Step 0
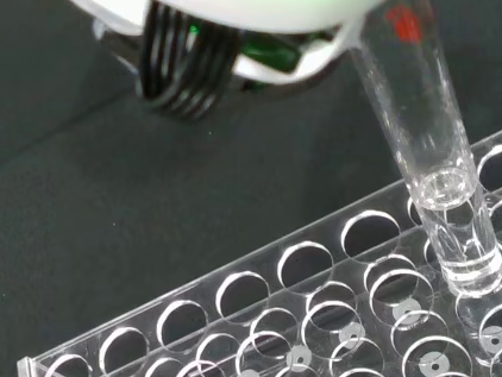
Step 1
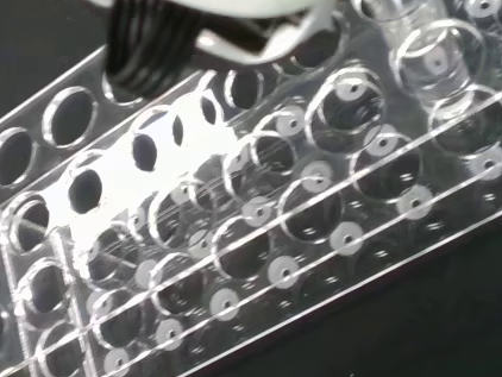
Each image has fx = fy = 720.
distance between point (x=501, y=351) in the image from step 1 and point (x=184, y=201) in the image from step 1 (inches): 4
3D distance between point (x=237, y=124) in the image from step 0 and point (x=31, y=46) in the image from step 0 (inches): 7
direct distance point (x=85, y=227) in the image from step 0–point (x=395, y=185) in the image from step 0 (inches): 8
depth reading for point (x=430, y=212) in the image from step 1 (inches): 9
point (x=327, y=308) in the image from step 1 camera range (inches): 9
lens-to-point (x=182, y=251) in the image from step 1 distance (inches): 10
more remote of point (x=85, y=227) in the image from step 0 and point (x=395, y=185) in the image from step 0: point (x=85, y=227) in the image from step 0
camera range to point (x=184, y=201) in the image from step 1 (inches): 10
